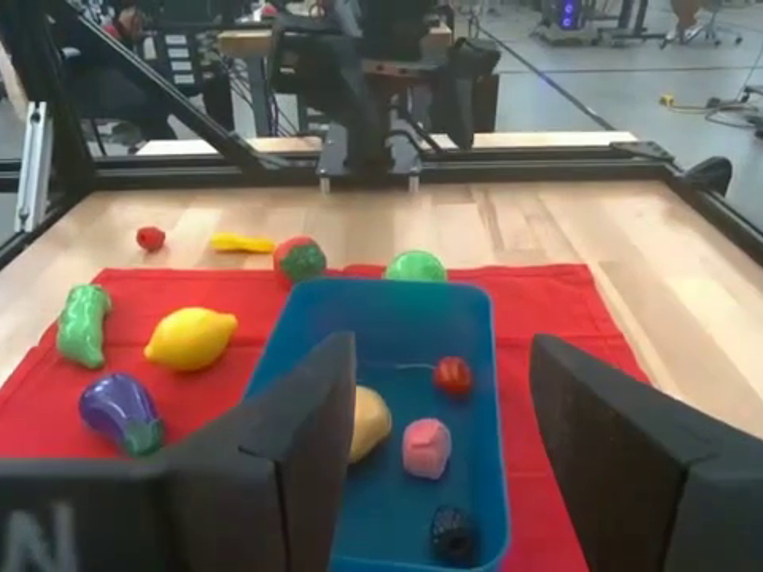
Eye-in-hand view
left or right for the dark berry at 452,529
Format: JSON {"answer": "right"}
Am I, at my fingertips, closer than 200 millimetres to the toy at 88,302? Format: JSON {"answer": false}
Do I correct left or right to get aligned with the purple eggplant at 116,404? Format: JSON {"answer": "left"}
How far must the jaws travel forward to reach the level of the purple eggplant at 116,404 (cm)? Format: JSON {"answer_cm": 16.1}
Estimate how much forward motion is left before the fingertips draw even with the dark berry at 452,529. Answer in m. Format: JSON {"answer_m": 0.092}
